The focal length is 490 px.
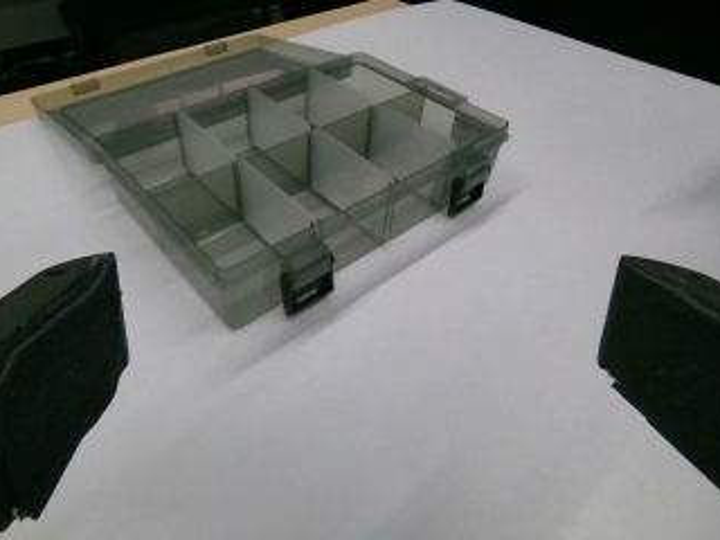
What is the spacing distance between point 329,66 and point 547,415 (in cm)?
25.5

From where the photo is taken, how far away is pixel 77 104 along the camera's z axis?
345 millimetres

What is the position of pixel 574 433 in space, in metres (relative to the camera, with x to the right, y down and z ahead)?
(0.084, 0.065, 0.198)

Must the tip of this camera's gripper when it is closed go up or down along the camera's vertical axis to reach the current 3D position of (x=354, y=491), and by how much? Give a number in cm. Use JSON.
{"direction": "down", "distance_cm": 7.1}

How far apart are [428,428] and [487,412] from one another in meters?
0.026

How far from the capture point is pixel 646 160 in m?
0.351

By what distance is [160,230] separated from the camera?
23.4cm

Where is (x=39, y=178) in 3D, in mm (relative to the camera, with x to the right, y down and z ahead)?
(-197, -56, 286)

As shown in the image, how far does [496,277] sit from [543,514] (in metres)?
0.116

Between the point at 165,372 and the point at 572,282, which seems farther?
the point at 572,282

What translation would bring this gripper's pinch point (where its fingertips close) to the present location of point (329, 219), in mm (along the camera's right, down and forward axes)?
(-16, -30, 100)

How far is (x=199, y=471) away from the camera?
0.172 meters

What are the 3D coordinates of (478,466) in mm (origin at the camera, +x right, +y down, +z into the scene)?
(44, 73, 184)

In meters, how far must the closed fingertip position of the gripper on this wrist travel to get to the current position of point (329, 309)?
0.120

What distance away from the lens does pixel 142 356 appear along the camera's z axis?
0.668ft

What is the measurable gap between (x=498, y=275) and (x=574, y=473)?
10.3 centimetres

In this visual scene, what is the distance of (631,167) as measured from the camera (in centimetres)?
34.4

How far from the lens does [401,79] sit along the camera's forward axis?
32.9 cm

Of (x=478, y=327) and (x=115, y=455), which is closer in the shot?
(x=115, y=455)

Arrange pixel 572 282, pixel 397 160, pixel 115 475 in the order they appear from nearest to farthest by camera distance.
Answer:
pixel 115 475
pixel 572 282
pixel 397 160

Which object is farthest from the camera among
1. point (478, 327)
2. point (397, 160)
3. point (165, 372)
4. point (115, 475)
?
point (397, 160)

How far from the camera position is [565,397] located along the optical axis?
0.686 feet

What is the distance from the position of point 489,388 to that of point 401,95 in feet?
0.617

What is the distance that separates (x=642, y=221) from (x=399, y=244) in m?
0.151

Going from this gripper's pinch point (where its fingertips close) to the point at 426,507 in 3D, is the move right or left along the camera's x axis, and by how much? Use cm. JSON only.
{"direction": "right", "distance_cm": 2.1}

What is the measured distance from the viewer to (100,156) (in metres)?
0.249
